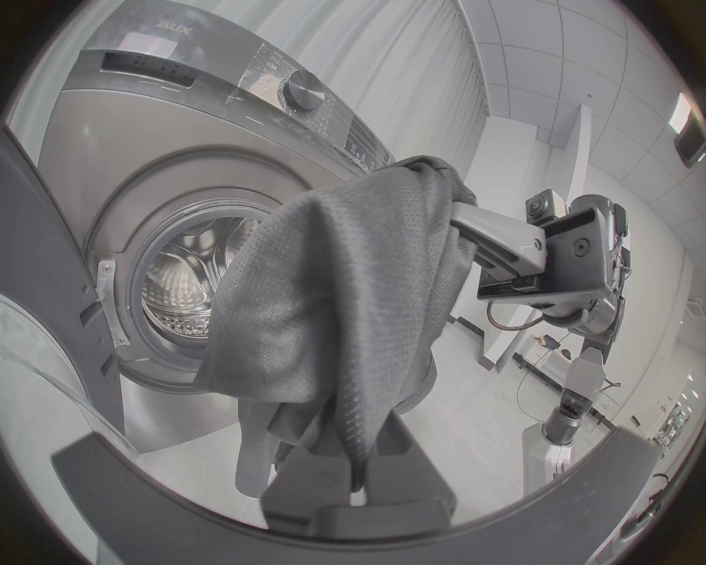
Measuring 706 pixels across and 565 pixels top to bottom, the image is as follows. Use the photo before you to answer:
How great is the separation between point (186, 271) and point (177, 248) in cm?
7.7

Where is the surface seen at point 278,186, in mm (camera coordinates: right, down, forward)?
(-110, -141, 255)

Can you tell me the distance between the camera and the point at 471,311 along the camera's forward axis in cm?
238.6

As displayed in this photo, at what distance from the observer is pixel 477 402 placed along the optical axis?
977 millimetres

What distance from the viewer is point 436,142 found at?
51.94 inches

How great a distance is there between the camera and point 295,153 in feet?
0.770

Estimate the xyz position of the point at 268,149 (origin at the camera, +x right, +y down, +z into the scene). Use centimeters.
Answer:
(-10.9, -17.2, 20.5)

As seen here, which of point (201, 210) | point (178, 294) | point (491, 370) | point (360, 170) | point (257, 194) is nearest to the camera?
point (201, 210)

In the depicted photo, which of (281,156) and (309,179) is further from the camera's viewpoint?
(309,179)

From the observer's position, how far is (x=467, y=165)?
6.790 ft

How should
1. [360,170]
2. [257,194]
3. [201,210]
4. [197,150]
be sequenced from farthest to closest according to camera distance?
[360,170] → [257,194] → [201,210] → [197,150]

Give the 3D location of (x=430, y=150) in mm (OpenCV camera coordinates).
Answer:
(633, -1075, 1319)

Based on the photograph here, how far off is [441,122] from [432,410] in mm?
2067

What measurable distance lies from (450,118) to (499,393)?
94.99 inches

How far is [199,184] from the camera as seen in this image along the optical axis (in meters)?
0.176

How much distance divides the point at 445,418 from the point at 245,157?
3.952ft

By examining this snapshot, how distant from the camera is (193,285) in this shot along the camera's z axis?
1.513ft

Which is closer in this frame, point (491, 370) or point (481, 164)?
point (491, 370)

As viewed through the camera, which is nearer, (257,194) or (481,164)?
(257,194)

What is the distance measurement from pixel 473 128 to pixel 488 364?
270.8 cm

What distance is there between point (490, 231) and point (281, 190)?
27.6cm

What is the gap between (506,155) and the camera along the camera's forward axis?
1856 mm

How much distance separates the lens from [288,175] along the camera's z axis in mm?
253
